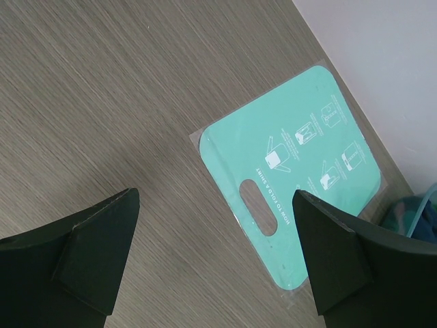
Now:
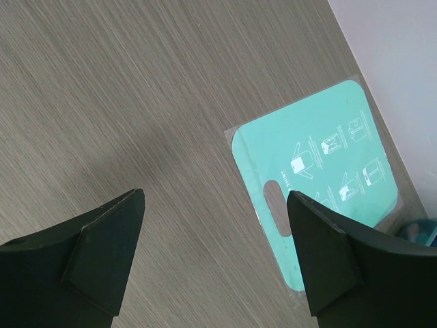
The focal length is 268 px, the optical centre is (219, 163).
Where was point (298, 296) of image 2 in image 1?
[290, 296]
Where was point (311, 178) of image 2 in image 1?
[289, 171]
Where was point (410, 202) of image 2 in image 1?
[393, 181]
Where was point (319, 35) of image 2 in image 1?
[279, 23]
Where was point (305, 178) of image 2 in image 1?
[282, 172]
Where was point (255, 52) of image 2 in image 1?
[213, 48]
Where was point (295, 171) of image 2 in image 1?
[271, 167]
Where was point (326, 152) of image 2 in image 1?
[301, 143]
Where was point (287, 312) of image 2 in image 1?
[281, 314]
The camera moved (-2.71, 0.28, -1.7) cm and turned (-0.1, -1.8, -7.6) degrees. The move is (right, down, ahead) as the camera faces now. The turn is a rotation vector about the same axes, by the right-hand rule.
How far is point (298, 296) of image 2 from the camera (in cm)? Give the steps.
Match in image 1: (290, 296)
Lens distortion: small
Without the rotation = (290, 296) rotated by (0.1, 1.8, 7.6) degrees = (281, 305)
Parallax in x = 281 - 298 = -17 px
Pixels from centre = 281 - 219 = 62 px
Depth = (focal length · move right - pixels from centre · move ahead) / parallax = (268 · (-2.71) - 62 · (-1.7)) / (-17) = (-726.28 - (-105.4)) / (-17) = -620.88 / (-17) = 36.5 cm
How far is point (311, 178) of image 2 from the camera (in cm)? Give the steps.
Match in image 1: (289, 171)
Lens distortion: small
Without the rotation = (289, 171) rotated by (0.1, 1.8, 7.6) degrees = (296, 180)
Parallax in x = 296 - 311 = -15 px
Pixels from centre = 296 - 219 = 77 px
Depth = (focal length · move right - pixels from centre · move ahead) / parallax = (268 · (-2.71) - 77 · (-1.7)) / (-15) = (-726.28 - (-130.9)) / (-15) = -595.38 / (-15) = 39.7 cm
